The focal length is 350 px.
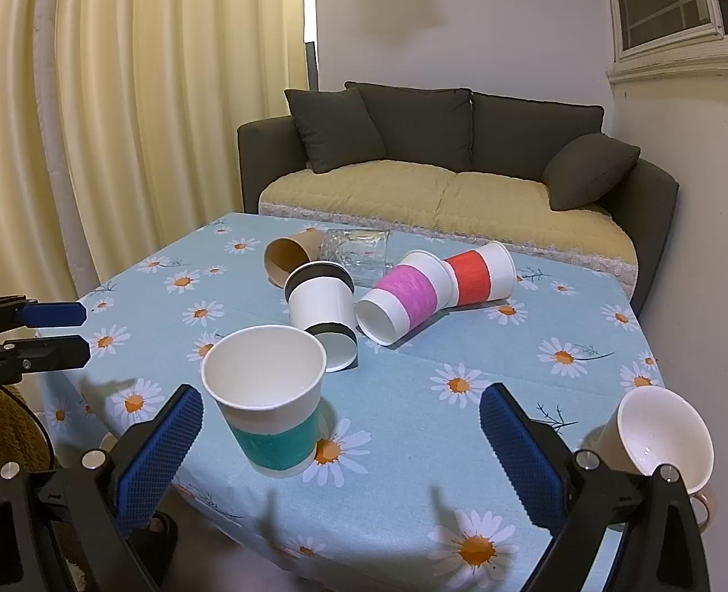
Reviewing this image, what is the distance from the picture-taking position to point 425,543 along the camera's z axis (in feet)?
0.569

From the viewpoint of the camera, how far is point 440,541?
17.4cm

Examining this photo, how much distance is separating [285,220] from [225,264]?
205 mm

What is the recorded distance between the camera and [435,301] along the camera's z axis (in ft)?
1.144

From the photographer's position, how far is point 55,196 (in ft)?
1.880

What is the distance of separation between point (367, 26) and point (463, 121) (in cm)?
66.5

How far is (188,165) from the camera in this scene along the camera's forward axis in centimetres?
100.8

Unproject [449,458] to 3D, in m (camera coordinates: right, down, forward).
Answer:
(0.065, 0.121, 0.232)

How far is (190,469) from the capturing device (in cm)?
21.9

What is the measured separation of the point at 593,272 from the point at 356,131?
3.155ft

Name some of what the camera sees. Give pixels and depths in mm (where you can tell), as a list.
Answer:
- clear glass (357, 253)
- beige ceramic cup (654, 440)
- red-banded cup (480, 272): 373 mm
- brown cup (290, 258): 458 mm
- dark sofa (455, 157): 1233 mm
- pink-banded cup (407, 297): 328 mm

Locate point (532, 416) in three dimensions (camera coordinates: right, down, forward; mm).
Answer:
(148, 103, 260)

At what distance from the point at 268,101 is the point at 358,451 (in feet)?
4.954

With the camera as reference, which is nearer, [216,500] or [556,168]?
[216,500]

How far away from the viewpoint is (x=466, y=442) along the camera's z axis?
0.796 feet

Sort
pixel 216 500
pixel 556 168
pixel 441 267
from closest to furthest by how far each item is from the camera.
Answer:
pixel 216 500
pixel 441 267
pixel 556 168

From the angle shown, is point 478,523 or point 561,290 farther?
point 561,290

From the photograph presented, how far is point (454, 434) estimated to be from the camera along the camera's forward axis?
251 millimetres
